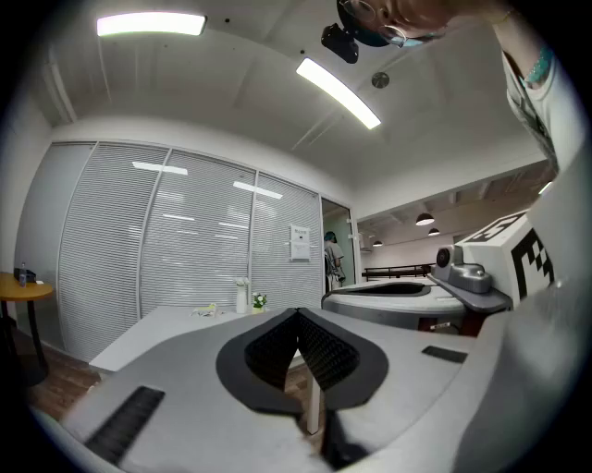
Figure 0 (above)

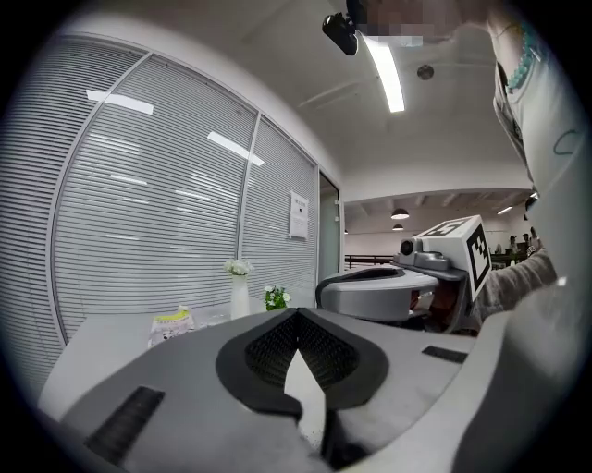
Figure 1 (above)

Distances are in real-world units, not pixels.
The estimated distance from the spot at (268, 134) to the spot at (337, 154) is 2.1 m.
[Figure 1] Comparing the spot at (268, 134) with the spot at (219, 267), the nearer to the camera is the spot at (219, 267).
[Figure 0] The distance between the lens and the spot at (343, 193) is 2.9 m.
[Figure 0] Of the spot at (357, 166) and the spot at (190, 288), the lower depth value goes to the spot at (190, 288).
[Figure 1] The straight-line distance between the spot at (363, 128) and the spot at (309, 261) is 2.9 m.
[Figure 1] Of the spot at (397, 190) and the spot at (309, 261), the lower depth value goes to the spot at (309, 261).
